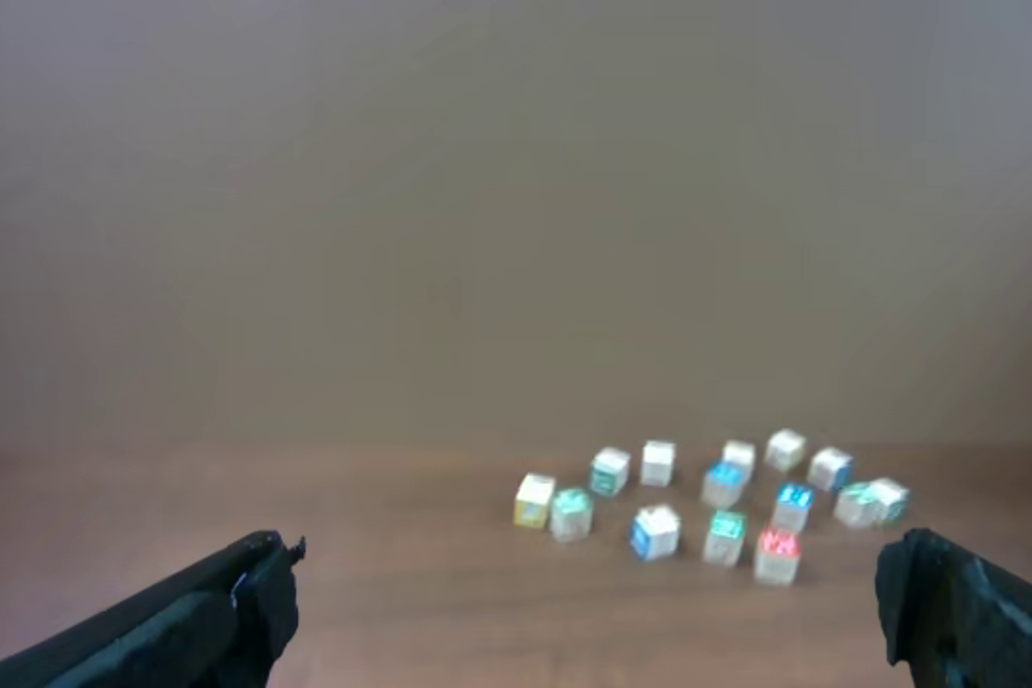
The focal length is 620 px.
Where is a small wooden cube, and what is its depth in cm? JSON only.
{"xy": [537, 488], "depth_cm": 58.0}
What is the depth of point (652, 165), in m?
0.608
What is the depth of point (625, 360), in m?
0.684
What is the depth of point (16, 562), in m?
0.472
